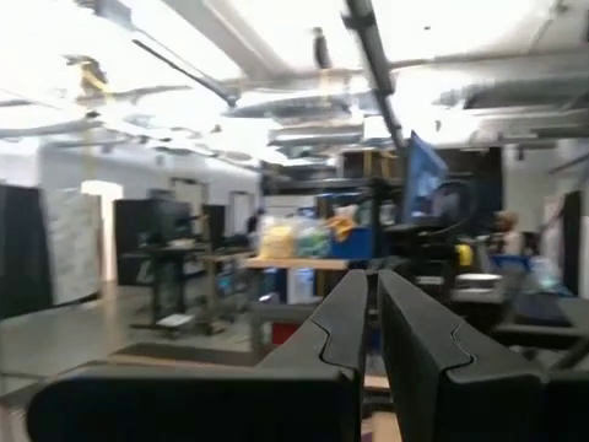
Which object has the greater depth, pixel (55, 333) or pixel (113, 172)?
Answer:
pixel (113, 172)
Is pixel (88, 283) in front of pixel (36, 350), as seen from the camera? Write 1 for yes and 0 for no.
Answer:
0
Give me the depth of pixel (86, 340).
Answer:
4.11 m
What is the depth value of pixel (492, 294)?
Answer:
1.18 m
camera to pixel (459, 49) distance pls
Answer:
3.60 m
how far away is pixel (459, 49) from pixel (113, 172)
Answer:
4.60 m
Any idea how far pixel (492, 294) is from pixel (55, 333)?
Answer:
4.57 m
